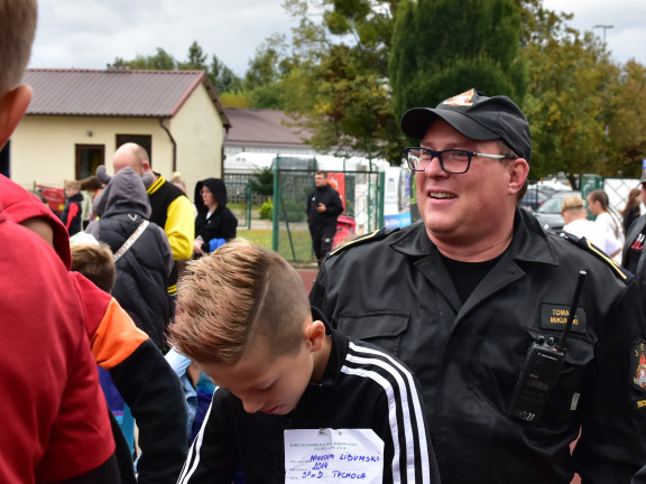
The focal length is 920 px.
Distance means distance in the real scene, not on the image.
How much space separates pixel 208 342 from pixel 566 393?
1.10 m

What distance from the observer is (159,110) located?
134 ft

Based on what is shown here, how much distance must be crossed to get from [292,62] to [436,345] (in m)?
33.8

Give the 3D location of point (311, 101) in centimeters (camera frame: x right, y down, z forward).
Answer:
(-42, -527, 3479)

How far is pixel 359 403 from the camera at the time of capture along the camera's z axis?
1.99 m

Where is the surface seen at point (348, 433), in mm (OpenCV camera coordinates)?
(55, 413, 1963)

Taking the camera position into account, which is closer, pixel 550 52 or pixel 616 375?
pixel 616 375

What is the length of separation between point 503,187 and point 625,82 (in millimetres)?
44312

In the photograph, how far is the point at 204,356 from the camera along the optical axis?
189 centimetres

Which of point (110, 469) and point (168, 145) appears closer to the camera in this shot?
point (110, 469)

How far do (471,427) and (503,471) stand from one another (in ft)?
0.46

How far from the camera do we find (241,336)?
187cm

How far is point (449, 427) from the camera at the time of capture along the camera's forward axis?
2.37 meters

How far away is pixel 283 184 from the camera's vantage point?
2174cm

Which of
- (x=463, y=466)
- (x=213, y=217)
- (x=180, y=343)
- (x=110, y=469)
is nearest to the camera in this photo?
(x=110, y=469)

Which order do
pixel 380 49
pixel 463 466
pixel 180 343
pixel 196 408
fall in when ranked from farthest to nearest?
1. pixel 380 49
2. pixel 196 408
3. pixel 463 466
4. pixel 180 343

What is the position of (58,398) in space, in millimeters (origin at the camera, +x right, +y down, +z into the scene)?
(-351, 209, 1230)

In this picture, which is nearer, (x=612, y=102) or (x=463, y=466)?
(x=463, y=466)

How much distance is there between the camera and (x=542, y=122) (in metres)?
31.6

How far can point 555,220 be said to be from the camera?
24065mm

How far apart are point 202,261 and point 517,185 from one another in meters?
1.11

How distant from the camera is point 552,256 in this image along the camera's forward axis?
2591mm

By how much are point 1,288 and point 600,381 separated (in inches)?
73.4
